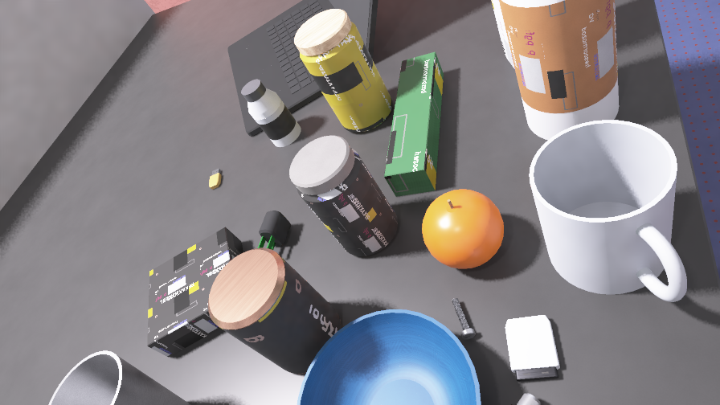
line length the box seen at (415,127) to the spot at pixel (259,130) - 29 cm
the spot at pixel (659,165) depth (from camera) - 33 cm
distance camera to the spot at pixel (585,1) - 36 cm
